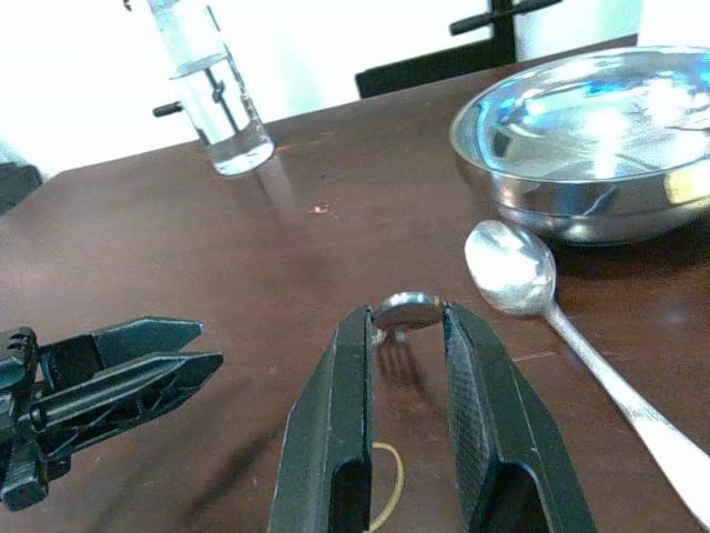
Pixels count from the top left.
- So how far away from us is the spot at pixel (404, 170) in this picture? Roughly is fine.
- 388 mm.
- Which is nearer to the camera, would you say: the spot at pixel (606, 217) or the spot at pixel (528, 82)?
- The spot at pixel (606, 217).
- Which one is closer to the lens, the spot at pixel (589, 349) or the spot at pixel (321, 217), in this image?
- The spot at pixel (589, 349).
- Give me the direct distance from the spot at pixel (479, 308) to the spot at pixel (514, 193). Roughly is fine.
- 63 mm.
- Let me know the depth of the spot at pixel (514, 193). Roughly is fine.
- 213 mm.
